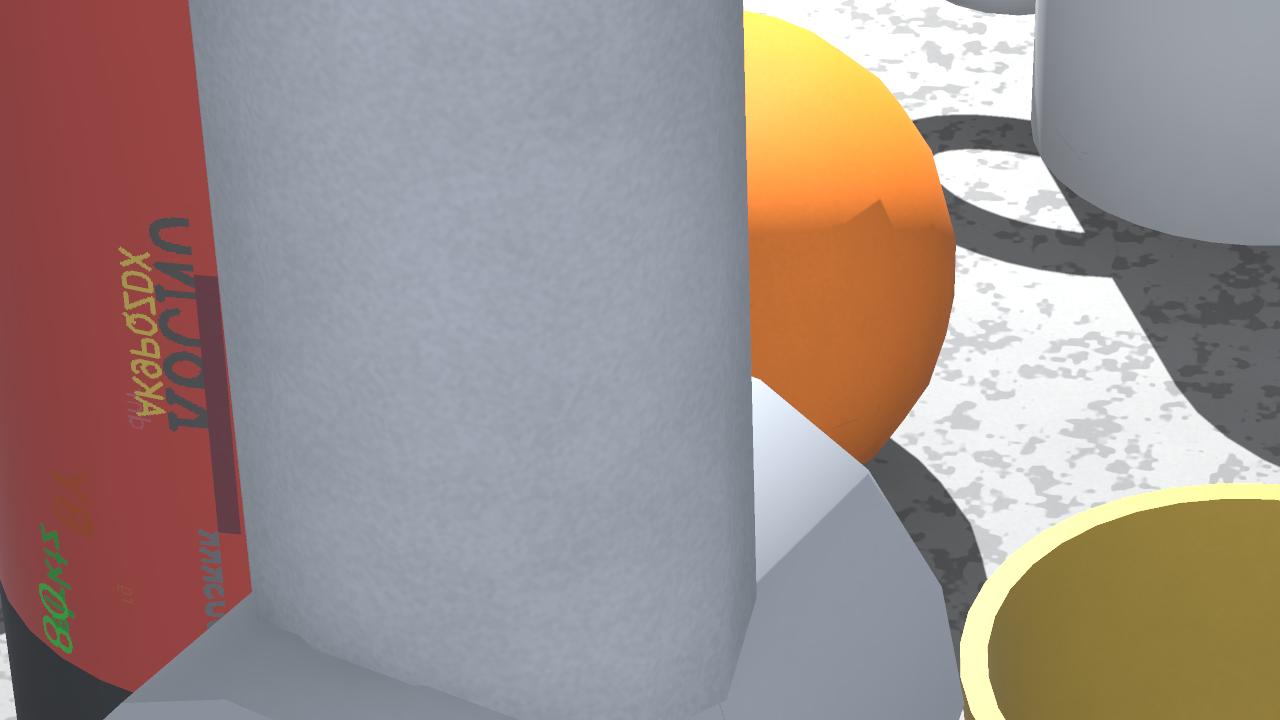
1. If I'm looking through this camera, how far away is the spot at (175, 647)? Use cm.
approximately 54.3 cm
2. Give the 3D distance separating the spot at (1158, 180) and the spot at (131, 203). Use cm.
approximately 25.3 cm
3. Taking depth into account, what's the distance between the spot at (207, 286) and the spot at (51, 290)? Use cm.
approximately 2.3 cm
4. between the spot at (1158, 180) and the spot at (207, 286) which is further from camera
the spot at (1158, 180)
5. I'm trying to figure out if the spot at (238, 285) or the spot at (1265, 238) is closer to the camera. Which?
the spot at (238, 285)
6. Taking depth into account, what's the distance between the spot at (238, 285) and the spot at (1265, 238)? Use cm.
approximately 38.6 cm
